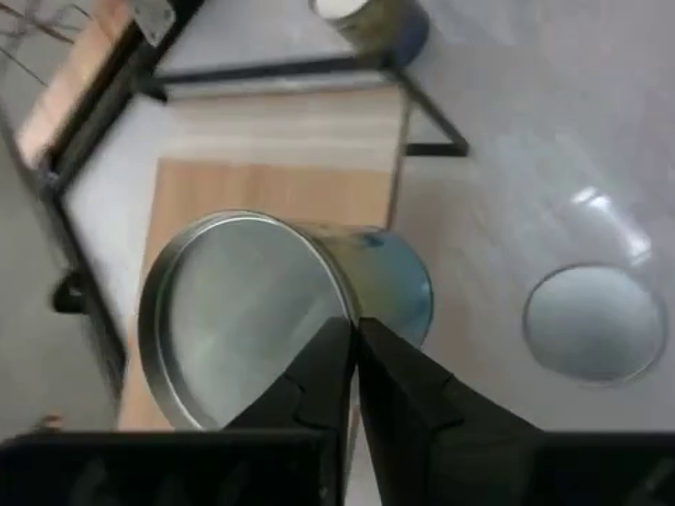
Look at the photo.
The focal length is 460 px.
Which is at a greater distance from the camera, the point at (301, 406) or the point at (101, 279)?
Answer:
the point at (101, 279)
From the camera's point of view, which is nearer: the point at (355, 311) or the point at (460, 302)?
Answer:
the point at (355, 311)
What is the distance between the camera and the point at (242, 94)? No need to be exact.
Answer:
0.31 m
Camera-to-point at (68, 390) range? No need to be exact.
Answer:
2.02 m
